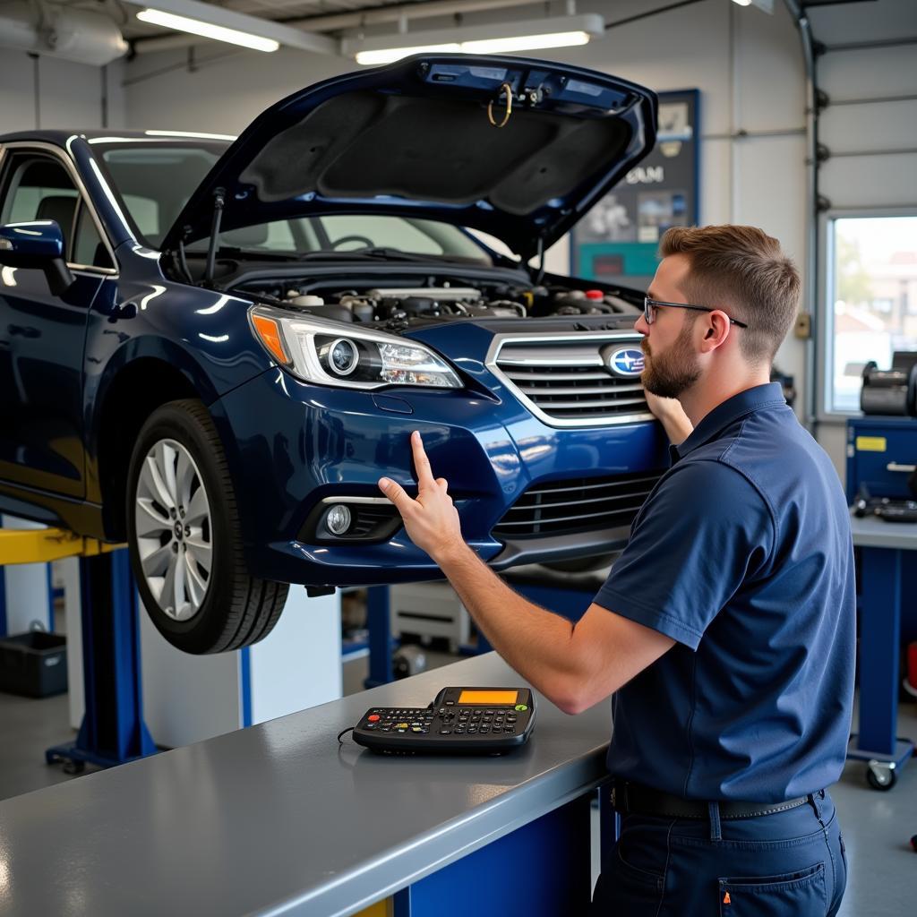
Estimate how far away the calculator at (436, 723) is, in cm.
179.9
